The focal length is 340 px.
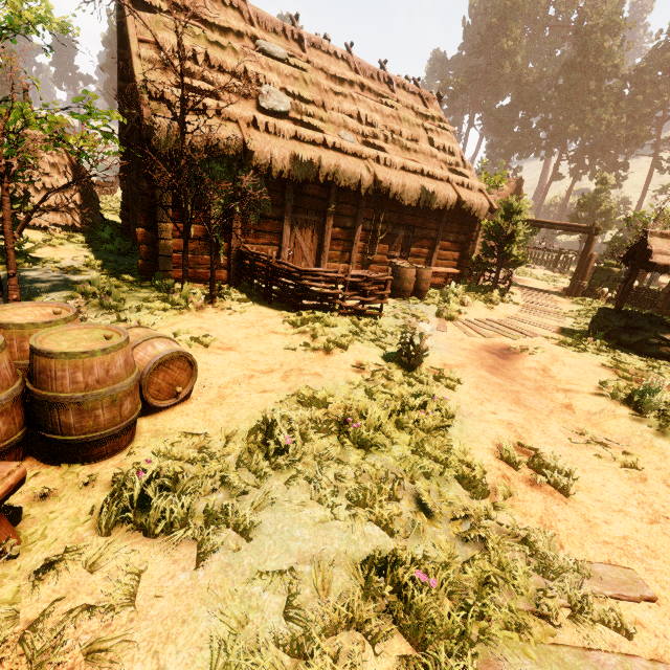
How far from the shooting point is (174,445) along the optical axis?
3086 mm

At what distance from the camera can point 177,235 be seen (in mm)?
8180

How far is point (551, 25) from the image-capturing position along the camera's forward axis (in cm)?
5862

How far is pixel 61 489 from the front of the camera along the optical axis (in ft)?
8.25

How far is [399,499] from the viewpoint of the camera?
2.80m

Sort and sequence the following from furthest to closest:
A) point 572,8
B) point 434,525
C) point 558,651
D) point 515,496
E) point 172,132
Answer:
point 572,8, point 172,132, point 515,496, point 434,525, point 558,651

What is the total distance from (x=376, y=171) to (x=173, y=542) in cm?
1035

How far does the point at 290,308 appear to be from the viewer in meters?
7.50

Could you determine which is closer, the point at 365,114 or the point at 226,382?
the point at 226,382

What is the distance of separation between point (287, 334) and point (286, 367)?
1.23 metres

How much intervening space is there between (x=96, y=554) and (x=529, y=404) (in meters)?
5.43

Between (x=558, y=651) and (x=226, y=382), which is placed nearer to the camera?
(x=558, y=651)

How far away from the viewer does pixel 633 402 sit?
518 centimetres

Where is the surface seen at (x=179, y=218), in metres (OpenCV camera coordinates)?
(-3.75, -2.81, 8.07)

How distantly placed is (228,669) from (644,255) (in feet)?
36.6

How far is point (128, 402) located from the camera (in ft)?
9.27

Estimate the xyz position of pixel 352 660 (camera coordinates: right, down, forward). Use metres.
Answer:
(0.09, 1.61, 1.66)

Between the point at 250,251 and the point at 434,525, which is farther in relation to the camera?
the point at 250,251

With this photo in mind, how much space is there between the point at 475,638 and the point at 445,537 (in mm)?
638

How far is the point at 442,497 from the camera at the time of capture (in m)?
3.02

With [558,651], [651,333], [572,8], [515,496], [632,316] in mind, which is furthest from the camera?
[572,8]

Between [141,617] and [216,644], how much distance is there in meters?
0.42

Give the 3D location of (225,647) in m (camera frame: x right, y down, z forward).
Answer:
(-0.54, 1.55, 1.66)
